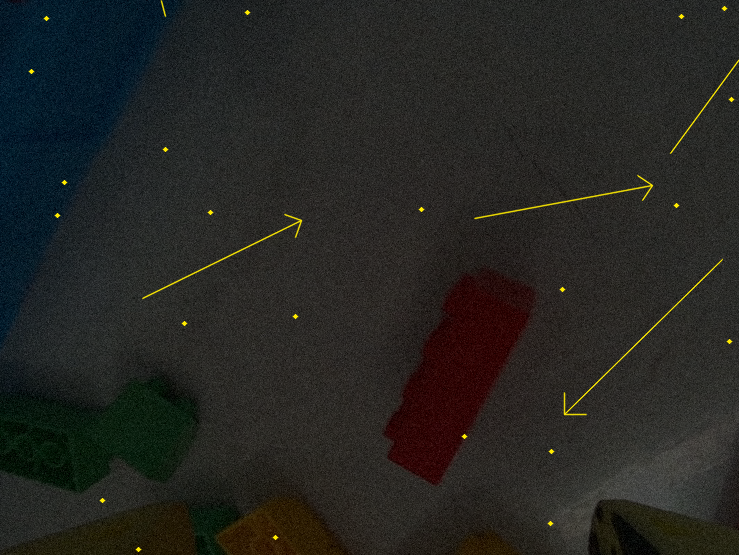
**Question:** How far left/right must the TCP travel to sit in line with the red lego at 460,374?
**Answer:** Right 2.1 centimetres.

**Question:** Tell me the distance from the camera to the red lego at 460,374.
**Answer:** ~16.1 centimetres.

